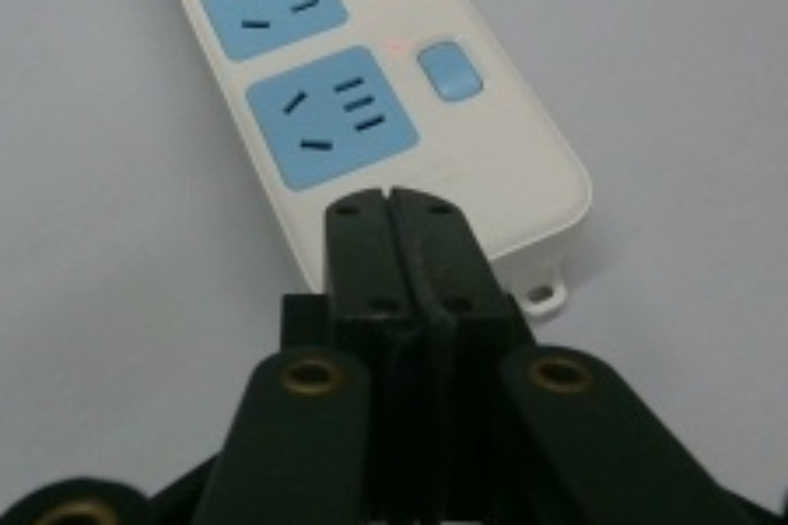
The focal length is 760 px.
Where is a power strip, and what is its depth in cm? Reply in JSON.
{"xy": [379, 99], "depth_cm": 18.8}
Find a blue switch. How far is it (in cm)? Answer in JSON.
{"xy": [446, 64], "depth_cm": 19.3}
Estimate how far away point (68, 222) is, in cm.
21.2
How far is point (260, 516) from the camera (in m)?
0.056
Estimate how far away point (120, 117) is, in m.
0.228
